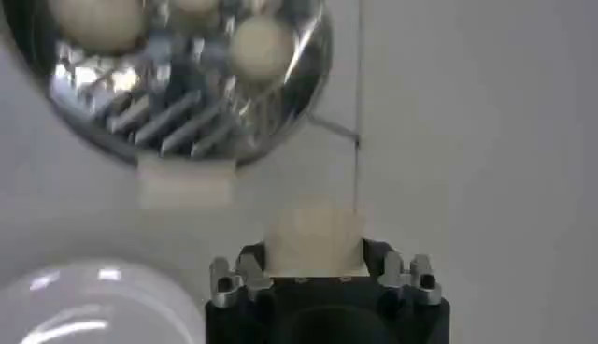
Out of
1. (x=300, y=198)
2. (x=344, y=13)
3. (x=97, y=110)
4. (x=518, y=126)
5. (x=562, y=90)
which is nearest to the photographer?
(x=97, y=110)

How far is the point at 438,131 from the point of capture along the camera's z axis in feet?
2.215

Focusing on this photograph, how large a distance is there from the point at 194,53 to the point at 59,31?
0.417ft

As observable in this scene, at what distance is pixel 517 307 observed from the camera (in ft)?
2.194

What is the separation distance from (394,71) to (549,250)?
580 mm

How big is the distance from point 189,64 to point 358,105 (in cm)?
35.5

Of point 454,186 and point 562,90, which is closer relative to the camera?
point 454,186

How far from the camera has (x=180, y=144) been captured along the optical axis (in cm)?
32.8

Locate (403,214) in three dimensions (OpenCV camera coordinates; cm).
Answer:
(20.1, 7.5, 60.1)

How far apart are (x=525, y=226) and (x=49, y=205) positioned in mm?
923

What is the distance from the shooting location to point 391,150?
2.027ft

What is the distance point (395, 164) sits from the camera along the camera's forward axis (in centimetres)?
61.5

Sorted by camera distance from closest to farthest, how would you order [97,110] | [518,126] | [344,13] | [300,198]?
1. [97,110]
2. [300,198]
3. [344,13]
4. [518,126]

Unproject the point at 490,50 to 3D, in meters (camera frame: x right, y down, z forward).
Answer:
(0.496, -0.332, 0.792)

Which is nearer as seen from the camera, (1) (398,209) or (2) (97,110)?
(2) (97,110)

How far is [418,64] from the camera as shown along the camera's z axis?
2.247 feet

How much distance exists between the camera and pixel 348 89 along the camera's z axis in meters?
0.604

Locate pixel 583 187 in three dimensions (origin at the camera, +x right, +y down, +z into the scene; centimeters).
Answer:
(76.1, 3.0, 81.2)

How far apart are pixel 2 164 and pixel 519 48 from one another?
113.9cm

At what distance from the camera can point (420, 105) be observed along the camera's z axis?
66.8 centimetres

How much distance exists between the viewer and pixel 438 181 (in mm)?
650

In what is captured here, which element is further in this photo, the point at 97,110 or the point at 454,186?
the point at 454,186

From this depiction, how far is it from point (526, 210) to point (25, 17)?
94.1 cm
